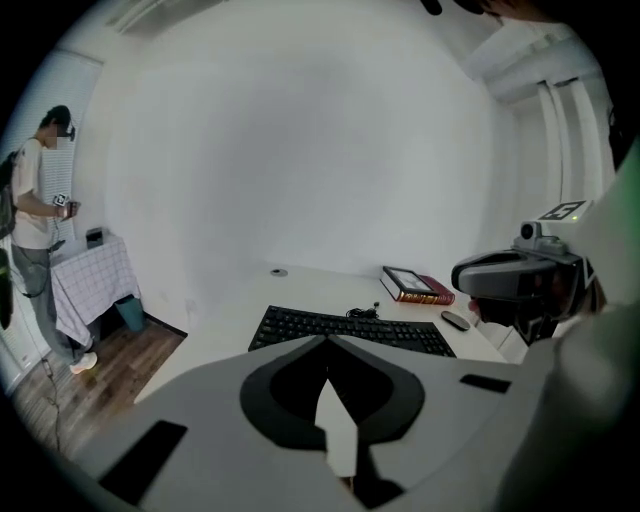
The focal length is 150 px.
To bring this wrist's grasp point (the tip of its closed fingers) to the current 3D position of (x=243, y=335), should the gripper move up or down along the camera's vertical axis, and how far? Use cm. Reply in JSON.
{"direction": "down", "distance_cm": 10.0}

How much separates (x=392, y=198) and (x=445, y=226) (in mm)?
289

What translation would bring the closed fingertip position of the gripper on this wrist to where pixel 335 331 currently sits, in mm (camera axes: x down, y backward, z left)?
(97, -182, -22)

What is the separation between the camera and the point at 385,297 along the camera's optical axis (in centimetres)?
49.7

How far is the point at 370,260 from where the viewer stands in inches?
24.55

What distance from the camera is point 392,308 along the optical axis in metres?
0.436

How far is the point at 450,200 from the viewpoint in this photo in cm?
51.5

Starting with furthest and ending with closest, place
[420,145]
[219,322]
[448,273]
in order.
[448,273], [420,145], [219,322]

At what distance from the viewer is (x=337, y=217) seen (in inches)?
22.58

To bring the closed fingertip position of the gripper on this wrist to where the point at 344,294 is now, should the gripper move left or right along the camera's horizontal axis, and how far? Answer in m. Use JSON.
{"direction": "right", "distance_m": 0.069}

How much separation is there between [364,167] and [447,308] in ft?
2.037

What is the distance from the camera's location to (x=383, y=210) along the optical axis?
1.820ft

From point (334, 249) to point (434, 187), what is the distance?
50.1cm

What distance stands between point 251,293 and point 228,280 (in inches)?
15.50

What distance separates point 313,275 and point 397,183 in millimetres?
489

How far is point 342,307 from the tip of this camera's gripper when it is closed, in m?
0.318

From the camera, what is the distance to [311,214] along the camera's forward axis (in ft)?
1.883

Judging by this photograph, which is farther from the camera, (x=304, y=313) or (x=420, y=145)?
(x=420, y=145)

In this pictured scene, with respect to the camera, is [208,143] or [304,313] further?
[208,143]

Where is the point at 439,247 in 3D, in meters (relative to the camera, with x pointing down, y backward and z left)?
(-0.050, -0.585, -0.539)

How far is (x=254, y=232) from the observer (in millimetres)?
606

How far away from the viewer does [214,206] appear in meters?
0.574

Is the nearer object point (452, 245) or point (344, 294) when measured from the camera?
point (344, 294)

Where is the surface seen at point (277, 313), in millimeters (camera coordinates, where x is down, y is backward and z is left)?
(124, -322, 98)

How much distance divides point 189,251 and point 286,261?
54.8 cm

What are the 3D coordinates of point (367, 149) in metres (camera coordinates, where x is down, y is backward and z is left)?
(-0.411, -0.483, -0.175)

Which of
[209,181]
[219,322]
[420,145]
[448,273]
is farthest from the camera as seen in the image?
[448,273]
